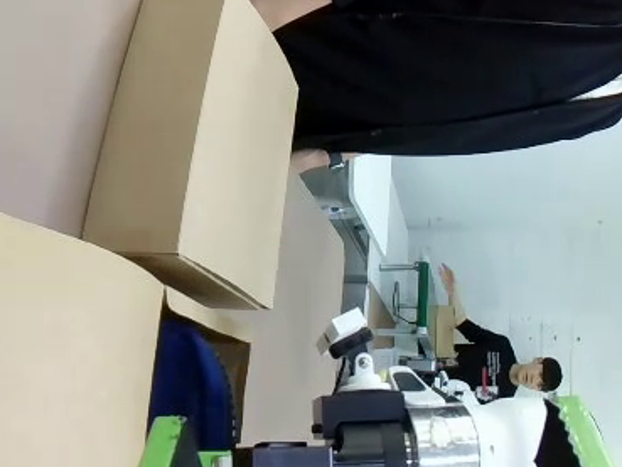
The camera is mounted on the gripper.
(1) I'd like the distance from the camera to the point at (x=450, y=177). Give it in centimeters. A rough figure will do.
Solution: roughly 345 cm
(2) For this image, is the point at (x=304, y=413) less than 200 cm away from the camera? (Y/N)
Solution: Y
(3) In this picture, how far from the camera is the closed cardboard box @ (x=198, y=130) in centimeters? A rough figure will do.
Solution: roughly 43 cm
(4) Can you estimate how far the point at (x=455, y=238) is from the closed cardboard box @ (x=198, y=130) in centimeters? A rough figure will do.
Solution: roughly 351 cm
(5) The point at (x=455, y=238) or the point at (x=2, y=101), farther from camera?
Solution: the point at (x=455, y=238)
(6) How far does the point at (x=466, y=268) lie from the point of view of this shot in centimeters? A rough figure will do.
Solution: roughly 369 cm
